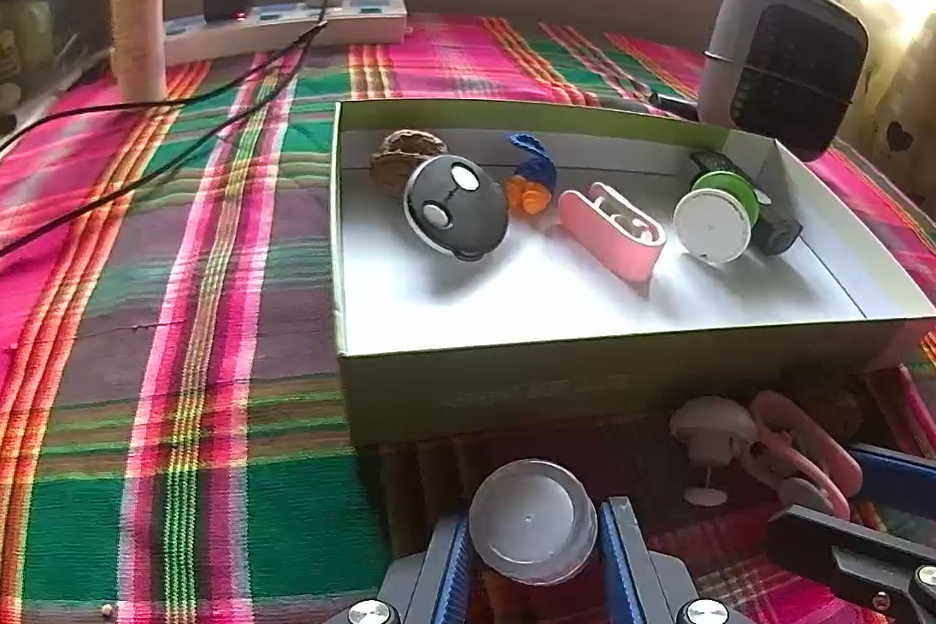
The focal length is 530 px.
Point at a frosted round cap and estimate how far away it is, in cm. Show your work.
Pixel: (532, 517)
Endpoints: (476, 493), (592, 551)
Span in the image = √((592 - 476)² + (551 - 493)²) = 130 px
Actual span ≈ 2.8 cm
Distance = focal length × actual span / span in the image = 530 × 2.8 / 130 = 11.4 cm
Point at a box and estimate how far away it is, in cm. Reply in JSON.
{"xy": [550, 309], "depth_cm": 18.1}
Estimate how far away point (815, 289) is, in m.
0.230
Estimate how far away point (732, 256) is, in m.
0.215
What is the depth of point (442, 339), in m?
0.162
